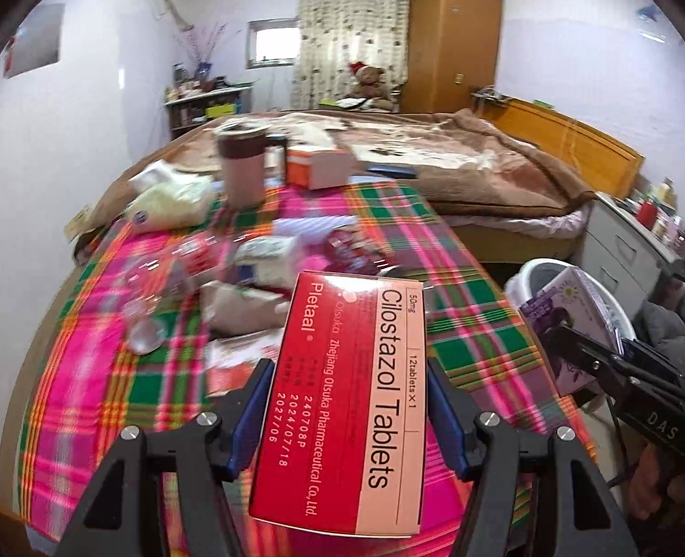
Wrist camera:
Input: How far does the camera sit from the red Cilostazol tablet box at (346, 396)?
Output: It's 4 in away.
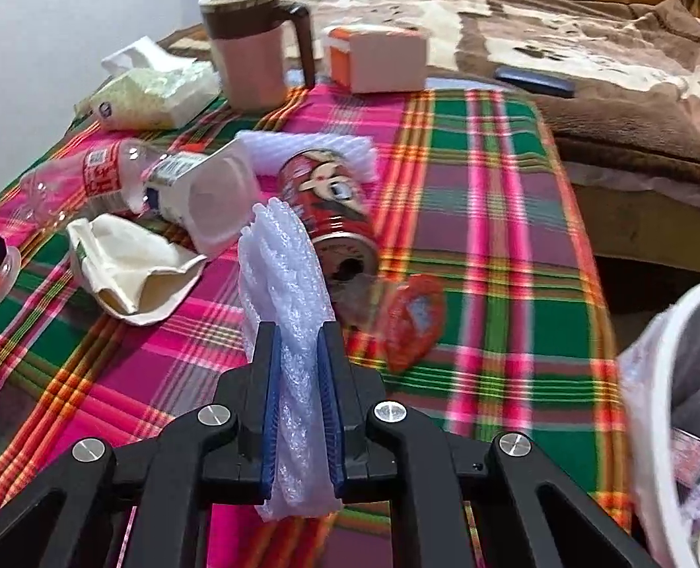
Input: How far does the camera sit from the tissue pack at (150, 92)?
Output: It's 14 in away.
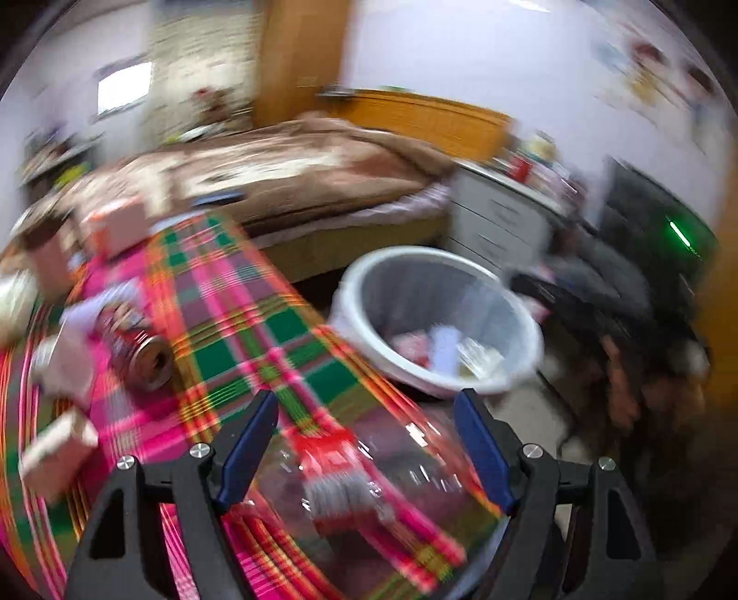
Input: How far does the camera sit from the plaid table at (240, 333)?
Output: It's 10 in away.
